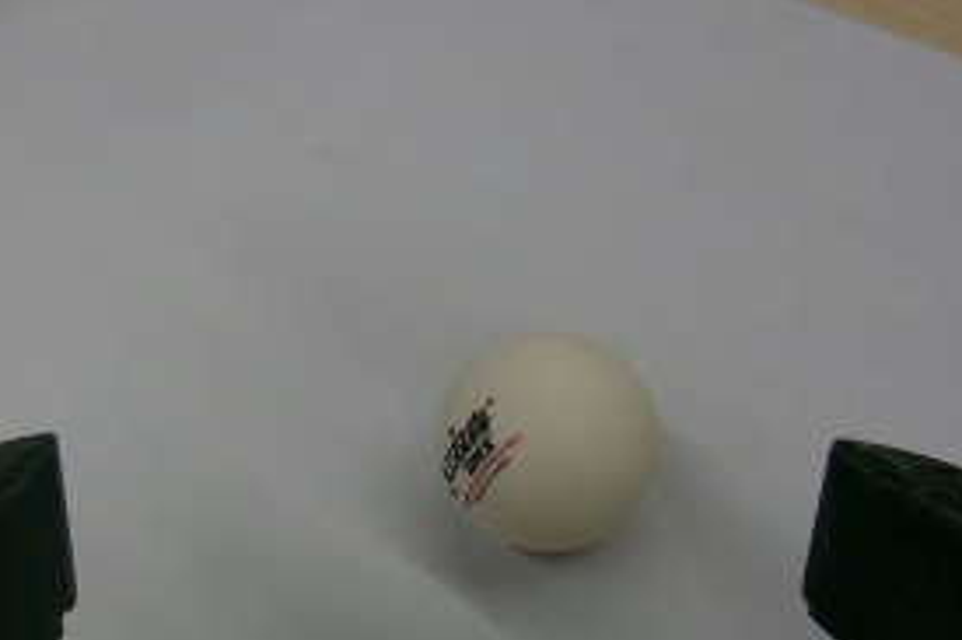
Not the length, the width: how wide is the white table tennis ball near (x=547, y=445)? 3.6 cm
